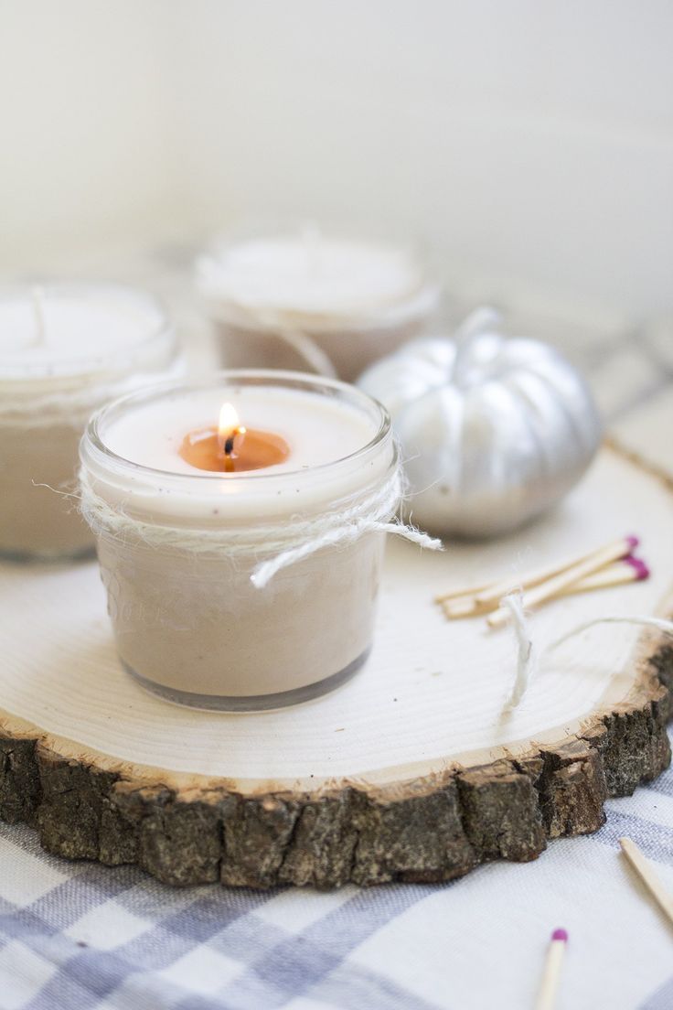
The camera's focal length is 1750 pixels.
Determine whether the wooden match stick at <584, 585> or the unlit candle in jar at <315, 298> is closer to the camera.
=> It looks like the wooden match stick is nearer.
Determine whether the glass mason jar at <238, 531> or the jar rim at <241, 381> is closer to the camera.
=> It looks like the glass mason jar is nearer.
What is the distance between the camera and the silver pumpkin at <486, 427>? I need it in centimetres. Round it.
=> Around 45cm.
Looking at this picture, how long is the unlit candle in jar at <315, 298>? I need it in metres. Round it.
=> It's 0.07m long.
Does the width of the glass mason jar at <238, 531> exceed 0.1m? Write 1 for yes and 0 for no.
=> 0
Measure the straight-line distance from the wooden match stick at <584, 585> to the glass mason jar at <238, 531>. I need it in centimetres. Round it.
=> Best guess: 11cm.
